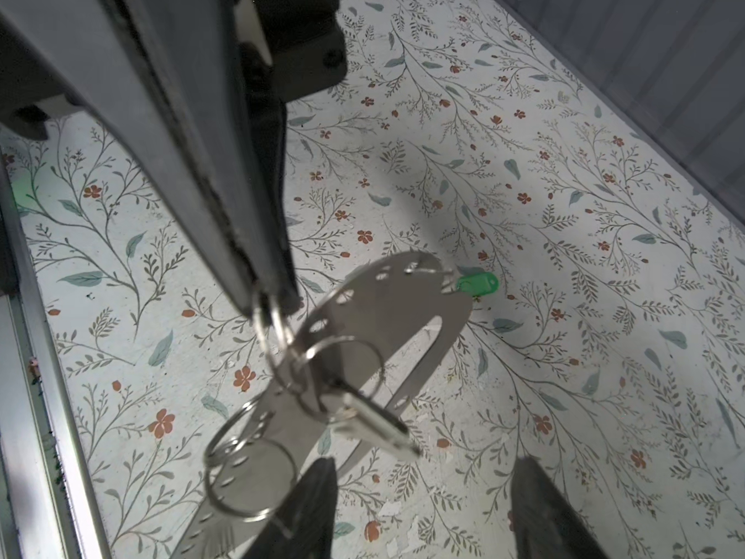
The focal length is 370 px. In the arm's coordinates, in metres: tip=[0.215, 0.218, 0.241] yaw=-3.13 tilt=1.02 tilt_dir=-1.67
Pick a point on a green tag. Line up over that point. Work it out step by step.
Green tag: pixel (484, 286)
Where the gripper would land: (374, 496)
Gap right in the picture: about 0.103 m
Gap up in the picture: about 0.178 m
Picture right, in the arm's axes = (cos(yaw), sin(yaw)) = (cos(-3.13), sin(-3.13)) = (-1.000, -0.012)
Picture up, in the arm's axes = (-sin(yaw), cos(yaw)) = (0.012, -1.000)
Move = gap right * picture right + gap up * picture up = 0.103 * (-1.000, -0.012) + 0.178 * (0.012, -1.000) = (-0.101, -0.179) m
Target = tip + move = (0.215, 0.218) + (-0.101, -0.179) = (0.114, 0.039) m
Distance to move = sqrt((-0.101)^2 + (-0.179)^2) = 0.206 m
Already lined up (within 0.02 m)? 0.206 >= 0.02, so no
